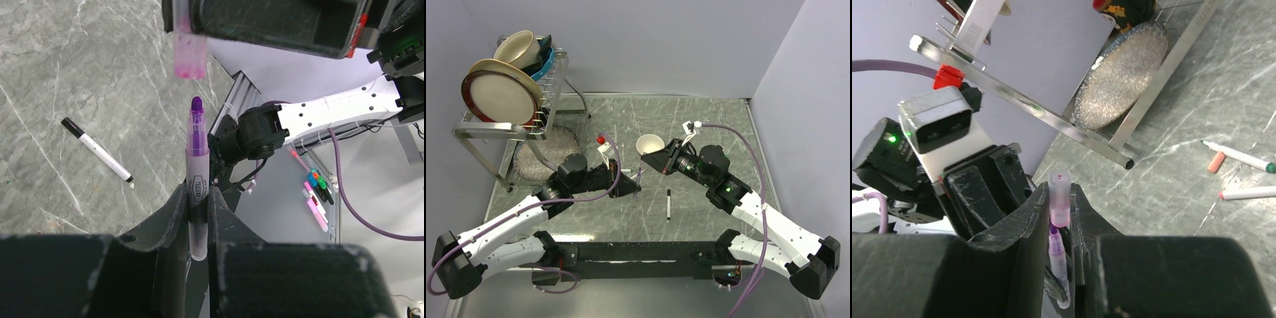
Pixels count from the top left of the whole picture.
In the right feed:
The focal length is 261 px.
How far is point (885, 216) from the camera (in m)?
0.319
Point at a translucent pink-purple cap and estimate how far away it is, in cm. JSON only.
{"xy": [1059, 203], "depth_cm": 14.2}
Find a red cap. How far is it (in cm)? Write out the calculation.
Location: (1215, 162)
Edges: (1211, 171), (1222, 153)
Size in pixels = √((1222 - 1211)² + (171 - 153)²) = 21 px
True size ≈ 3.2 cm
Depth = focal length · true size / size in pixels = 261 · 3.2 / 21 = 39.8 cm
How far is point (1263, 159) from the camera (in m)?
0.347
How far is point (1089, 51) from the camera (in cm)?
77.2
